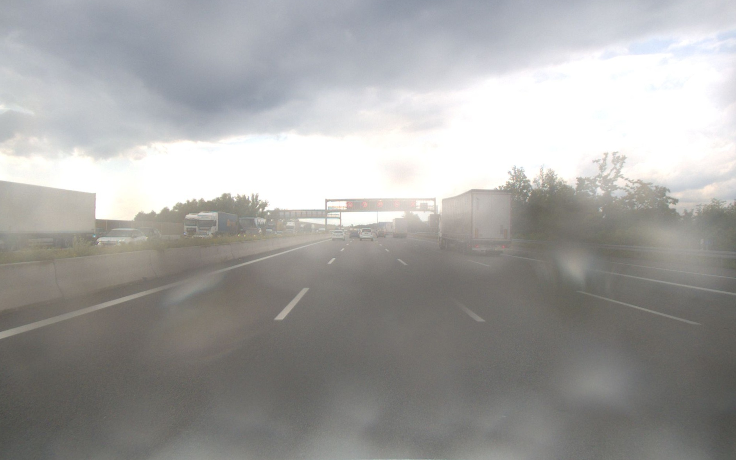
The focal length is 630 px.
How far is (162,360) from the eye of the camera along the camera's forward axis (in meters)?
7.45

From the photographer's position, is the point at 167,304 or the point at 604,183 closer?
the point at 167,304

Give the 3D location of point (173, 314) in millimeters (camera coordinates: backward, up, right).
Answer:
(-11475, -1463, -3530)

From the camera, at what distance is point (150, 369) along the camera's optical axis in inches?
274

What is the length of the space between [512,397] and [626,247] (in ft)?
132

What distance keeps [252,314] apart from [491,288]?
7714 mm

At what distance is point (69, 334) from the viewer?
9.32m

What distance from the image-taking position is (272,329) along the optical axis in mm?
10001

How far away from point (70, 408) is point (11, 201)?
35.5 meters

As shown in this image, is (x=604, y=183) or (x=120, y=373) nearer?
(x=120, y=373)

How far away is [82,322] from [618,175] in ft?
213

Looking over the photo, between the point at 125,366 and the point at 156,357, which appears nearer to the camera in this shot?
the point at 125,366

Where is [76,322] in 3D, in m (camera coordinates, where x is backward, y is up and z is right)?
(-10.38, -1.44, -4.77)

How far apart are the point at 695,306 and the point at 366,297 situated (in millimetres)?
7114

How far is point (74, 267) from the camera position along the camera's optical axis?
14.0 meters

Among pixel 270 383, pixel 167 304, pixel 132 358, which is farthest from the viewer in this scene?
pixel 167 304

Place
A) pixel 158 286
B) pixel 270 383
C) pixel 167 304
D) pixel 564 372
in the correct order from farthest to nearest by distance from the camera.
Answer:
pixel 158 286 → pixel 167 304 → pixel 564 372 → pixel 270 383

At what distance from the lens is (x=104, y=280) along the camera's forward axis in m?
15.5

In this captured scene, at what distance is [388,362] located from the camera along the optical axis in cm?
742

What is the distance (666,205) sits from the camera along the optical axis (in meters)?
61.6

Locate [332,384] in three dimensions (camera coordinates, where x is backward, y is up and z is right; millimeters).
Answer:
(-6357, -1478, -356)

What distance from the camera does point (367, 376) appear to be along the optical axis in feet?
22.2

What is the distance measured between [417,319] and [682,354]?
14.4 feet
